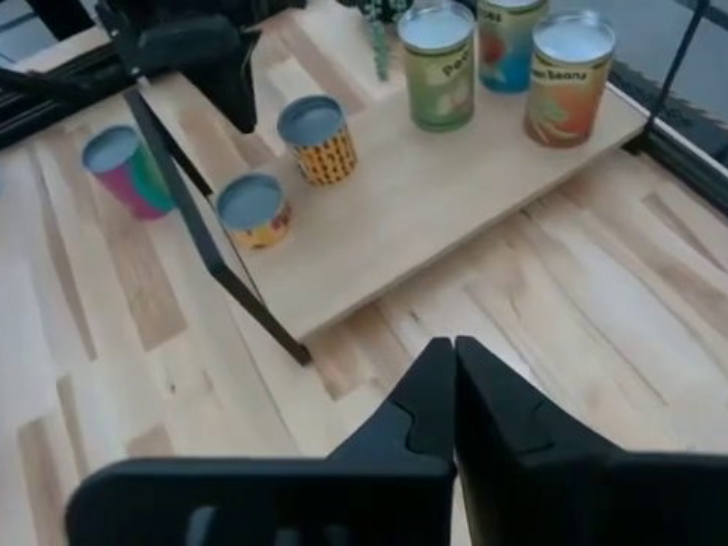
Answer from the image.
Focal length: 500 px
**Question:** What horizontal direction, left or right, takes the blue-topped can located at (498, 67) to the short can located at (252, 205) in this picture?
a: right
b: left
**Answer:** b

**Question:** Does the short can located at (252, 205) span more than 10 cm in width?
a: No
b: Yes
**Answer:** a

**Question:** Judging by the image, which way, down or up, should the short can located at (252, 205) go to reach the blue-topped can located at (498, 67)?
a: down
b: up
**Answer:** b

